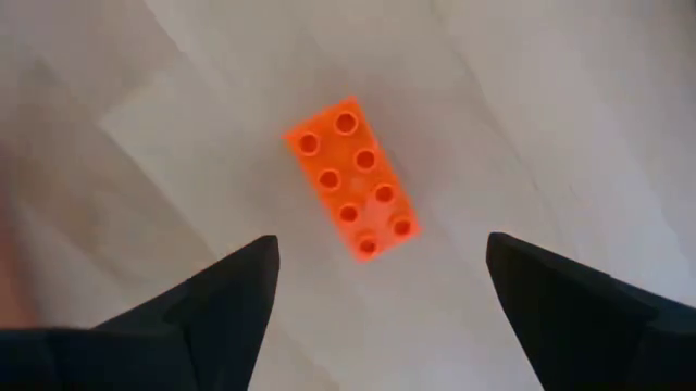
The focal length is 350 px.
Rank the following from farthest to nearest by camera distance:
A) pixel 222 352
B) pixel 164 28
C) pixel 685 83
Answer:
pixel 685 83
pixel 164 28
pixel 222 352

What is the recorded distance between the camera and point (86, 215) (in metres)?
0.154

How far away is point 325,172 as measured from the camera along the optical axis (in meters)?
0.126

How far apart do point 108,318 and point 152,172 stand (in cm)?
7.6

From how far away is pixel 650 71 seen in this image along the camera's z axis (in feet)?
0.529

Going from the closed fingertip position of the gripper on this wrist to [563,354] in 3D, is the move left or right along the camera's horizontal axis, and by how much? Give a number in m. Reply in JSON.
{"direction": "right", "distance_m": 0.032}

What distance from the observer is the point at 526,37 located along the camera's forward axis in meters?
0.153

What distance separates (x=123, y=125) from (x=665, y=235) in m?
0.268

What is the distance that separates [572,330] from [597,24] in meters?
0.150

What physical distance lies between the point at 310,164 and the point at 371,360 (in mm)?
115

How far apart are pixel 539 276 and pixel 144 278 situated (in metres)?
0.164

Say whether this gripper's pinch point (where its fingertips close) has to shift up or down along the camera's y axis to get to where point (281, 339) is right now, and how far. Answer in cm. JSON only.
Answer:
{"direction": "down", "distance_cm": 5.5}

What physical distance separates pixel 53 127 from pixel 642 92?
265 mm

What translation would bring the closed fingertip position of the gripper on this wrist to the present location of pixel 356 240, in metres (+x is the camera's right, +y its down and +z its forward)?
(-0.007, 0.000, 0.023)

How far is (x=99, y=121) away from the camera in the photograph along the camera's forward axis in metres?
0.147

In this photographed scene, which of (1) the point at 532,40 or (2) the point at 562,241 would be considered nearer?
(1) the point at 532,40

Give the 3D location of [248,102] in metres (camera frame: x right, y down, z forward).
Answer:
(-0.042, -0.038, 0.150)

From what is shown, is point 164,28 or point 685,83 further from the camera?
point 685,83

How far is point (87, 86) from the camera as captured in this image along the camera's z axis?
144 mm

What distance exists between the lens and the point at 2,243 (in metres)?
0.151

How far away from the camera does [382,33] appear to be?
148mm

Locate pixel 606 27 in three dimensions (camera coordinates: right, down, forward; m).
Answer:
(0.116, -0.073, 0.154)

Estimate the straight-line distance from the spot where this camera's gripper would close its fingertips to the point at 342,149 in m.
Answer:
0.040

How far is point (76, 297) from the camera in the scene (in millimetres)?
162

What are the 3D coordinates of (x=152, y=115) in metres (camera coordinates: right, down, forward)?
(-0.083, -0.033, 0.148)

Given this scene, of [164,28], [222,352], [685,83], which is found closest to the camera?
[222,352]

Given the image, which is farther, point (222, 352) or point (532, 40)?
point (532, 40)
